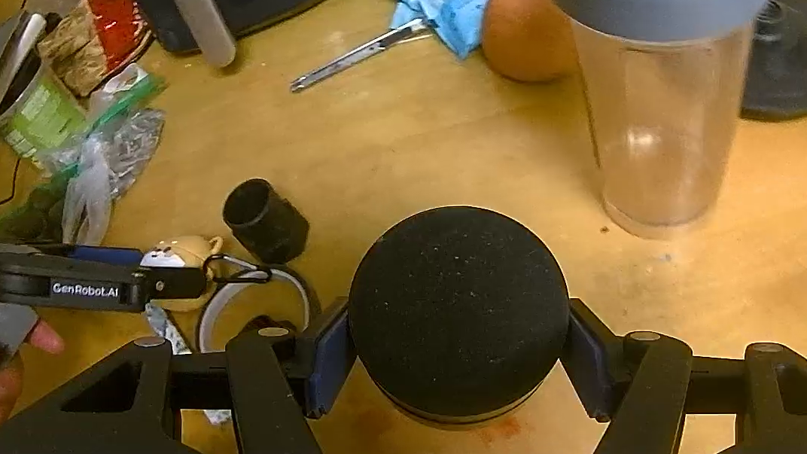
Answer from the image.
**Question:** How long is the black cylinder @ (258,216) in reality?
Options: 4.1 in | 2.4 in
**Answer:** 2.4 in

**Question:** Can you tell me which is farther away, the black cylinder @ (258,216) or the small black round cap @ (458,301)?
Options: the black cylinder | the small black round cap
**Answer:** the black cylinder

